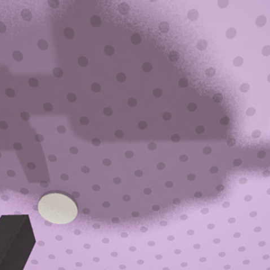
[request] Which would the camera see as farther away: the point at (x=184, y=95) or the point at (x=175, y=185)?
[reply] The point at (x=175, y=185)
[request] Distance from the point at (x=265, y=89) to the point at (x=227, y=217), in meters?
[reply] Approx. 0.070 metres
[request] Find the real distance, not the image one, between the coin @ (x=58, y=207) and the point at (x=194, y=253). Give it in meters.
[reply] Approx. 0.080 metres
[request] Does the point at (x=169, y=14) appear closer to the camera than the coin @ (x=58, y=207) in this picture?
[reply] Yes
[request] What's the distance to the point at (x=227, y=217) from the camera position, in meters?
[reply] Approx. 0.141 metres
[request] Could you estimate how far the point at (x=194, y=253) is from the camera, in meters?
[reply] Approx. 0.153 metres
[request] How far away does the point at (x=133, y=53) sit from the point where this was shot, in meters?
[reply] Approx. 0.107 metres
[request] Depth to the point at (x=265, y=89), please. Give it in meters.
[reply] Approx. 0.110 metres
